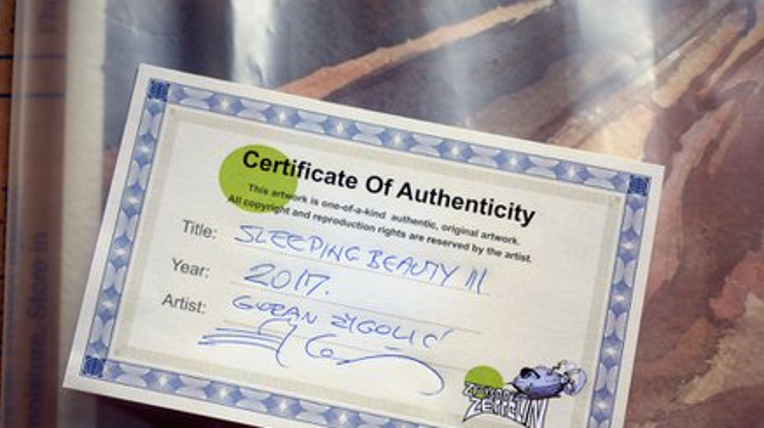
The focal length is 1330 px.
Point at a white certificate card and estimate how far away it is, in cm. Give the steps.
Pixel: (369, 282)
Opposite edges: (102, 229), (637, 334)
Apparent span = √((637 − 102)² + (334 − 229)²) = 545 px
Physical span ≈ 9.0 cm
Depth = focal length × physical span / apparent span = 1330 × 9.0 / 545 = 22.0 cm
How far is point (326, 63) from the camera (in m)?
0.225
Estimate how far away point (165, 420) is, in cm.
21.9
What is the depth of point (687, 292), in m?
0.222
